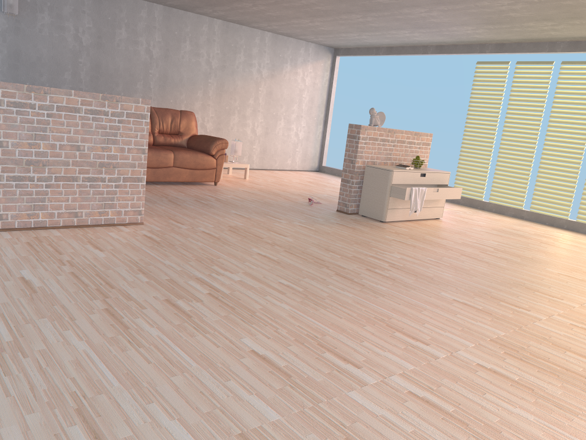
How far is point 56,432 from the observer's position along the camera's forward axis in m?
1.61

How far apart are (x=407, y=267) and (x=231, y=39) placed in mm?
6044

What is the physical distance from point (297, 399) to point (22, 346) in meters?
1.16

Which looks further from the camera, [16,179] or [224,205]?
[224,205]

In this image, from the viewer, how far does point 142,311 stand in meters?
2.60

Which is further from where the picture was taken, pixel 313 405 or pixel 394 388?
pixel 394 388

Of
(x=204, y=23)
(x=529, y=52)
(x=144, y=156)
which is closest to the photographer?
(x=144, y=156)

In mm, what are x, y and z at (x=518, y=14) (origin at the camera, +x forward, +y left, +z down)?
(5675, -2518, -2301)

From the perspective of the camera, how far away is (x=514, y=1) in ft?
17.0

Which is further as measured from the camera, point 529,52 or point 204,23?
point 204,23

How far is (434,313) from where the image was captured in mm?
3084

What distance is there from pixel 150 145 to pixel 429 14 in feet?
12.9

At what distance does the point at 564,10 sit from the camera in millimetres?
5285

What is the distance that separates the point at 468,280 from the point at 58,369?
295 cm

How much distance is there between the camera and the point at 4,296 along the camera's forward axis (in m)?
2.58

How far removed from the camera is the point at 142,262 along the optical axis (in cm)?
336

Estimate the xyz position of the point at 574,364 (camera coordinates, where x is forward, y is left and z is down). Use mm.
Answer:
(2587, -1436, 736)

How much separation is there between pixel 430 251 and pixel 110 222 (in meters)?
2.82

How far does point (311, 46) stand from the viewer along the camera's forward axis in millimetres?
9729

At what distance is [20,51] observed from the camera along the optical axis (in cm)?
667

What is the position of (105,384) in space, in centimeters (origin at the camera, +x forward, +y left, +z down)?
(191, 70, 62)

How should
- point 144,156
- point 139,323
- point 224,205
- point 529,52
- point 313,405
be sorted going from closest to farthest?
point 313,405, point 139,323, point 144,156, point 224,205, point 529,52

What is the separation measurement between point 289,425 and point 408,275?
7.35ft
